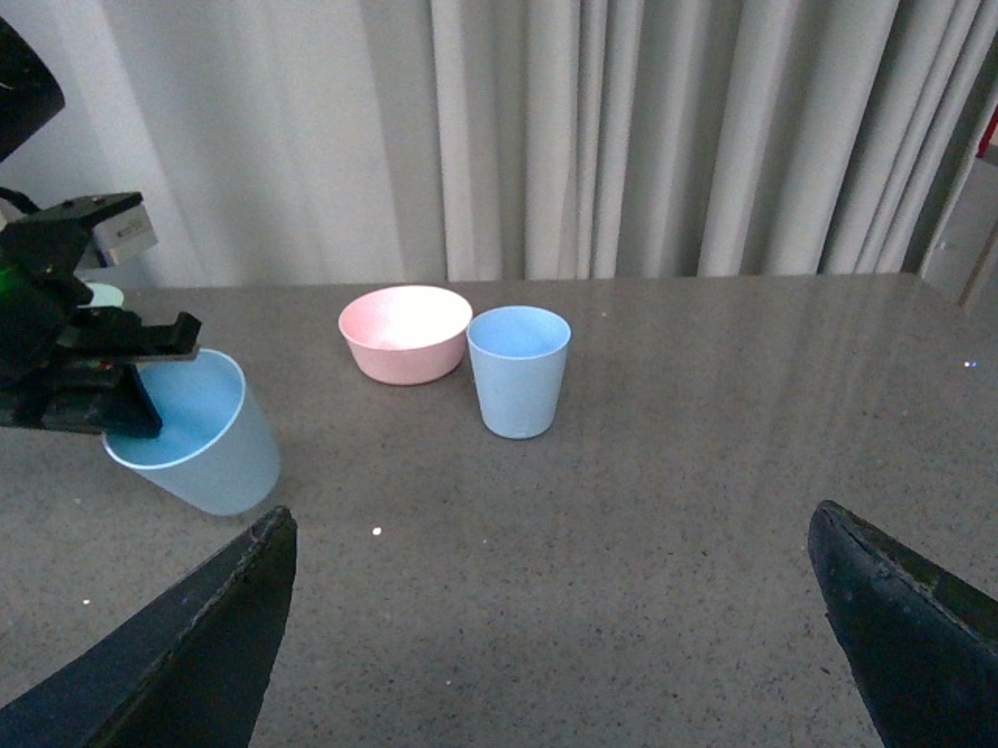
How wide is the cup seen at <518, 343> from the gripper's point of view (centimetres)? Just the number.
6.4

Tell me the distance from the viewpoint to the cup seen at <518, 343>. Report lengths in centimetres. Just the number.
50.1

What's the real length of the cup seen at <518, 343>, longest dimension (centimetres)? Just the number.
10.5

